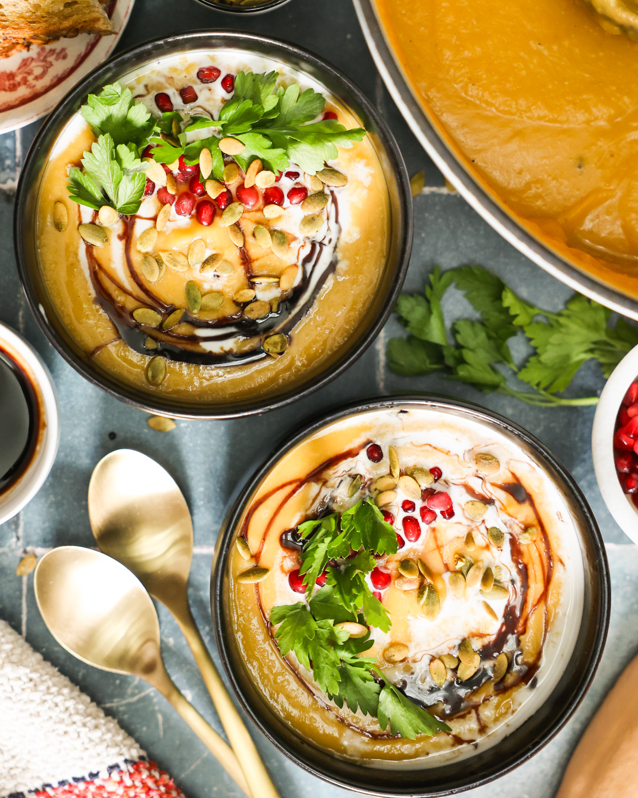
<question>Tell me the width of the rim of dark bowl at (211, 43) in the real world. [centimeters] Reply in plain English.</question>
<answer>The real width of the rim of dark bowl at (211, 43) is roughly 15.5 cm.</answer>
<question>Find the distance between the rim of dark bowl at (211, 43) and the camera. [centimeters] Reply in plain English.</question>
<answer>Looking through the camera, the rim of dark bowl at (211, 43) is about 30.8 cm away.</answer>
